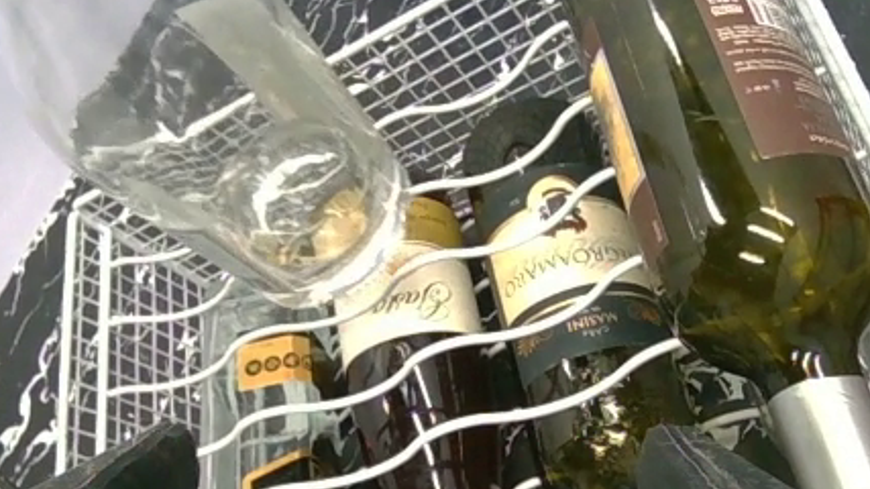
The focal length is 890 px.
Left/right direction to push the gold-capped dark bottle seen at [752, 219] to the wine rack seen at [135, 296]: left.
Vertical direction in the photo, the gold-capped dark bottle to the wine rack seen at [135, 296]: down.
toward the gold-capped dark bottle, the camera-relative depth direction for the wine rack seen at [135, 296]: closer
